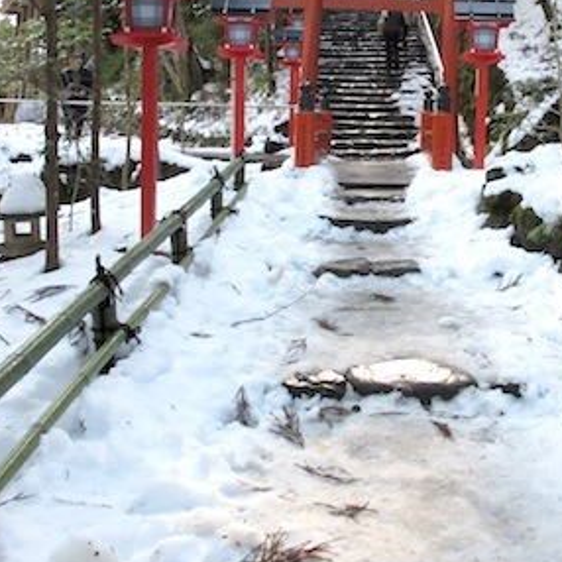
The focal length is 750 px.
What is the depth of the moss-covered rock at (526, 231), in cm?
633.2
